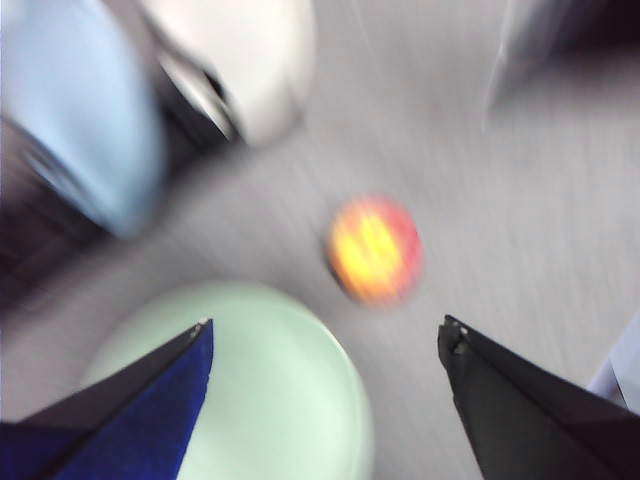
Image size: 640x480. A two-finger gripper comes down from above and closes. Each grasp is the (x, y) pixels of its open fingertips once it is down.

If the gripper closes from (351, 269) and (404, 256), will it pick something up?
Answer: No

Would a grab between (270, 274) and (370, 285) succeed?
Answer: No

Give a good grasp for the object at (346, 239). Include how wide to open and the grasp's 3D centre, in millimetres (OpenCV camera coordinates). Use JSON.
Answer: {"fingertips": [[325, 254], [426, 266]], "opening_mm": 90, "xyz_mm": [43, 17, 404]}

